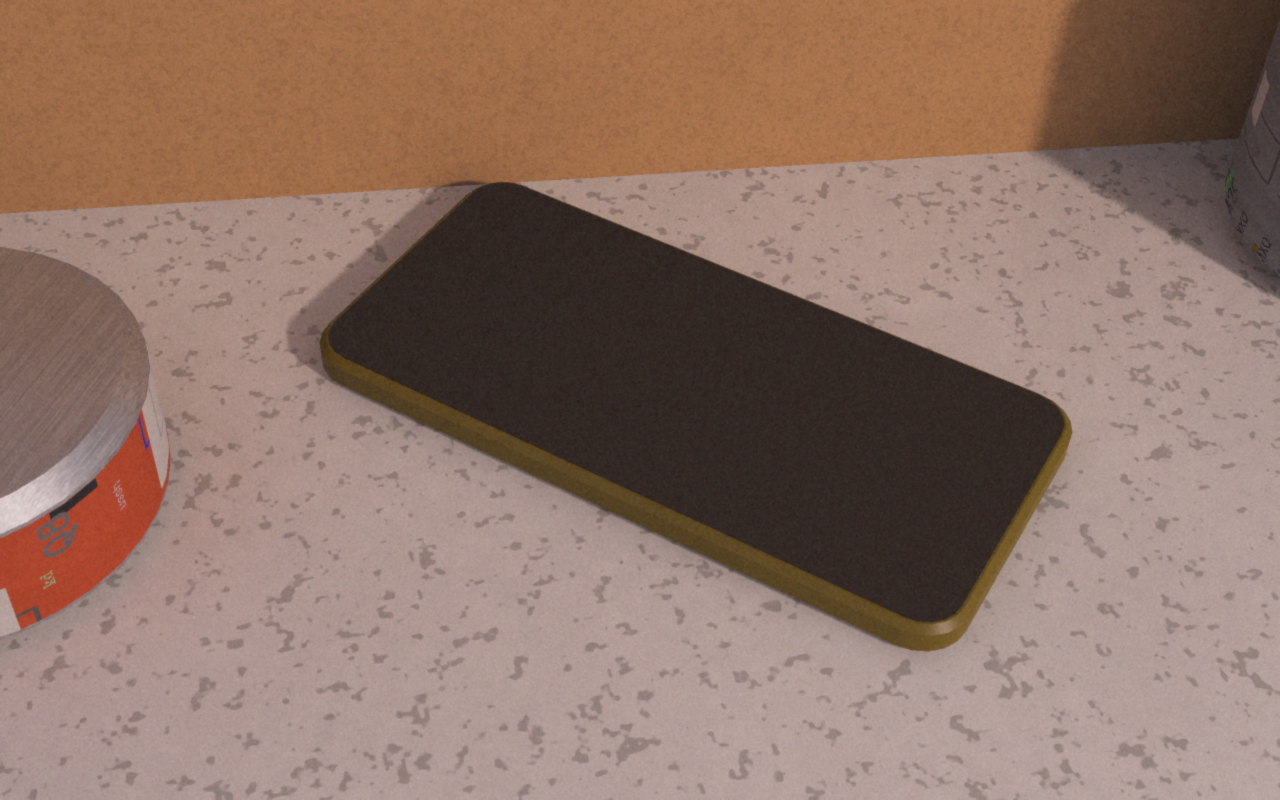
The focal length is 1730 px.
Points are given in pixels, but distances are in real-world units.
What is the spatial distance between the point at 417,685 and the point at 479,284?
10.4 centimetres

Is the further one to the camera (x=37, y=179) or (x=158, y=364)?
(x=37, y=179)

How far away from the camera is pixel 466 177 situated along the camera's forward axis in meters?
0.426

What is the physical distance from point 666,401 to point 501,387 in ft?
0.115

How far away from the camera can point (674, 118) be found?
0.422 metres

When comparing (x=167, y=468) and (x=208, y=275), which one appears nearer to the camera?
(x=167, y=468)

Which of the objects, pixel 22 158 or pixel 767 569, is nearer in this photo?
pixel 767 569

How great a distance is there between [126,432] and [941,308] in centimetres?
18.5

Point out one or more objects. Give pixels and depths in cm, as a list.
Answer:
- phone (709, 409): 36.5 cm

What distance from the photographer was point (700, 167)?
0.434 m

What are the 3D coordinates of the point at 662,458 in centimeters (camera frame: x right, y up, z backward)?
(0.5, -1.2, -35.5)

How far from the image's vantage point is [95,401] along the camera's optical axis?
1.063 ft

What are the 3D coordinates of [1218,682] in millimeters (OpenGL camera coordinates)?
(110, -54, -330)

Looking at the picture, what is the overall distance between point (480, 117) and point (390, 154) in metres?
0.024

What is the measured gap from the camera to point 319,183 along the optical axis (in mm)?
421

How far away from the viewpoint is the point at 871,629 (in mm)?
332

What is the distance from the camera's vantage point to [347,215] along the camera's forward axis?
1.373 ft

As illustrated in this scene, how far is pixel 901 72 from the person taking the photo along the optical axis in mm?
421
